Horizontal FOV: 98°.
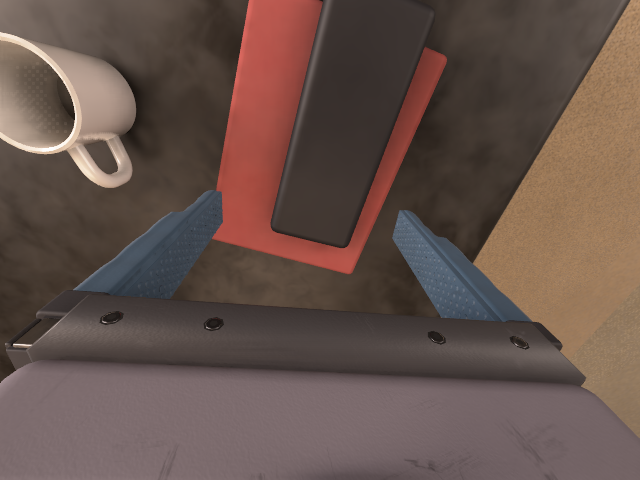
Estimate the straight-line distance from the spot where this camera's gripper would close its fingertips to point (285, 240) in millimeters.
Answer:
89

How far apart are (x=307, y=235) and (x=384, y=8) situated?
0.18m

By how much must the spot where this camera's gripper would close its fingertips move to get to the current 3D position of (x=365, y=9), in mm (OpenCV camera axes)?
(37, -139, -18)

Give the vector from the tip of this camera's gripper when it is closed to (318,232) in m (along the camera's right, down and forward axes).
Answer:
(0.005, 0.011, 0.055)

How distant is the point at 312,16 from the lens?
0.21 meters

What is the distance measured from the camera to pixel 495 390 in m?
0.06

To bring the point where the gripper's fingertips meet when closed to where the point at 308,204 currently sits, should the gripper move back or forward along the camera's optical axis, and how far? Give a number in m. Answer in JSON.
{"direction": "forward", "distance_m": 0.042}

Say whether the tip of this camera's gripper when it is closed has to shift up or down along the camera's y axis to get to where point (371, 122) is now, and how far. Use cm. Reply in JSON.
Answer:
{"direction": "up", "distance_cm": 7.6}

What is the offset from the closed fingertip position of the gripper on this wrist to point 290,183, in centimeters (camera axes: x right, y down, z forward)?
(-1.9, -3.1, 3.3)

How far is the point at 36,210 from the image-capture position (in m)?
0.29

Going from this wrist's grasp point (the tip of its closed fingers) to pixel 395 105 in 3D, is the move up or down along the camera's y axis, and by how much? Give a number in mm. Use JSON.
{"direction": "up", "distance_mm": 87}

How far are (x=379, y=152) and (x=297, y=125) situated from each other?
0.232 feet

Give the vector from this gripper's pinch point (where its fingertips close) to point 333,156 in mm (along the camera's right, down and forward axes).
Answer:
(18, -52, 25)

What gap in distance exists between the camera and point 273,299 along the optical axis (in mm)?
354

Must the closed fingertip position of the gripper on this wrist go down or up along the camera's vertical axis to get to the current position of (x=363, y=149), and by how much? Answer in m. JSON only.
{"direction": "up", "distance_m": 0.057}

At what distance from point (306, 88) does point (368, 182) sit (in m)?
0.09

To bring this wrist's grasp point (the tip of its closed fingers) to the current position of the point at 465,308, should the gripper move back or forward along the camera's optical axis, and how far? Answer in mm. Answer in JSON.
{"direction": "back", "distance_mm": 87}

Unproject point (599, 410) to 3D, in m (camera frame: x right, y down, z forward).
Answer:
(0.060, 0.037, 0.060)

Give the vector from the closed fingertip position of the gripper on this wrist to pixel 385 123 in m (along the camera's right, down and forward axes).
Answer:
(0.059, -0.075, 0.015)

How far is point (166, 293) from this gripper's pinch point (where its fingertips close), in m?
0.11
